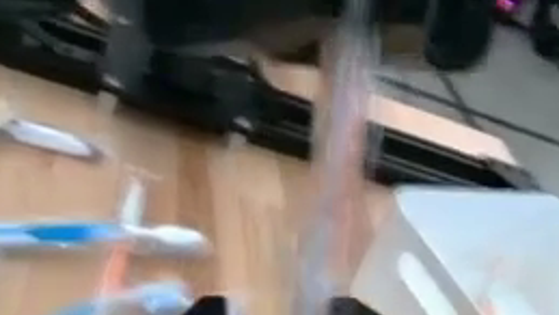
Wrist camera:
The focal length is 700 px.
Prompt: Out of the surface at [232, 309] and the surface at [85, 74], which one is the farther away?
Response: The surface at [85, 74]

Prompt: Estimate depth: the surface at [253, 259]. (in centimeters)
Response: Around 46.9 centimeters

Prompt: please estimate depth for the surface at [59, 124]
(in centimeters)
Response: Around 49.0 centimeters

Prompt: Does the surface at [417, 296] appear deeper in the image than the surface at [238, 26]?
Response: Yep

